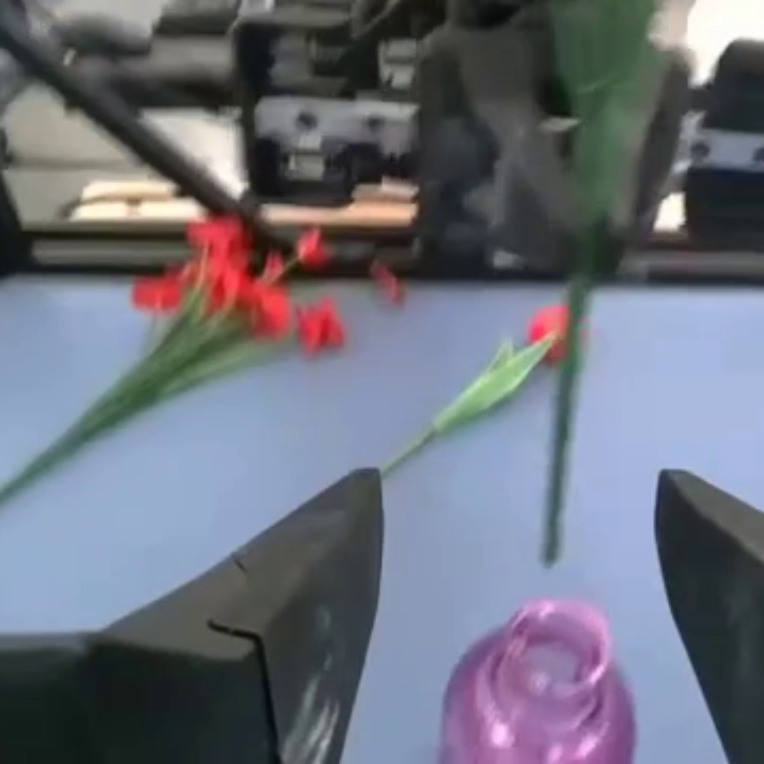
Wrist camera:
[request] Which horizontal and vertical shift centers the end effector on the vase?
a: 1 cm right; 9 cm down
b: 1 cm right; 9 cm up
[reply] a
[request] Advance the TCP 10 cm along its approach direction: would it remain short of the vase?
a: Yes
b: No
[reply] b
